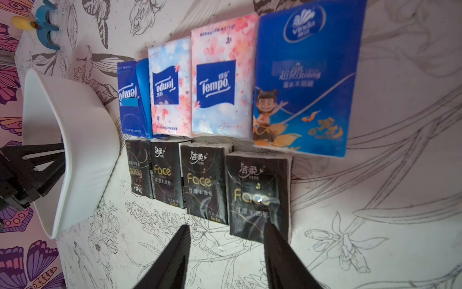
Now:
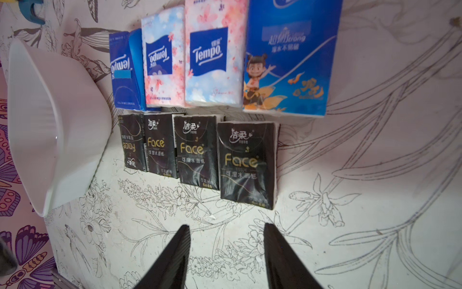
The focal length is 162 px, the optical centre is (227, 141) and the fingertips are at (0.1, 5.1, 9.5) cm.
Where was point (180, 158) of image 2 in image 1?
[187, 188]
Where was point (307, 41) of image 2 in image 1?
[323, 78]
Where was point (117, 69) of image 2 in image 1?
[124, 97]
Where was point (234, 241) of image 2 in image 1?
[245, 276]
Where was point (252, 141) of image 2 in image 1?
[263, 178]
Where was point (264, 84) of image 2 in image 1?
[276, 120]
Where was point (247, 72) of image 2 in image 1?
[256, 107]
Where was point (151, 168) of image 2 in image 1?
[158, 196]
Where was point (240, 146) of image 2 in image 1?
[250, 182]
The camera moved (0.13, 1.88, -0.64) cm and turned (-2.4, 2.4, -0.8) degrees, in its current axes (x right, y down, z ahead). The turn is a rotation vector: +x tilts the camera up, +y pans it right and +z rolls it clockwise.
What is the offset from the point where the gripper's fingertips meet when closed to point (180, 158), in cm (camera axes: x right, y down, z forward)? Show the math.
Match in image 1: (187, 188)
Lens distortion: small, but non-square pixels can throw off triangulation
Depth ≈ 15.7 cm
Right of the camera ≈ -4.5 cm
Down from the camera ≈ 1.5 cm
From the fingertips = (right, down, depth) − fingertips = (-4.5, 1.5, 15.7) − (0.1, 5.1, 9.5) = (-4.6, -3.6, 6.2) cm
Between the fingers? no
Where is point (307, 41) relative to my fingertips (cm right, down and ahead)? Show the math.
Match in image 1: (323, 78)
Lens distortion: small, but non-square pixels can throw off triangulation
Depth ≈ 9.0 cm
Right of the camera ≈ 4.5 cm
Down from the camera ≈ -5.2 cm
From the fingertips = (right, down, depth) − fingertips = (4.5, -5.2, 9.0) − (0.1, 5.1, 9.5) = (4.4, -10.3, -0.5) cm
Between the fingers? no
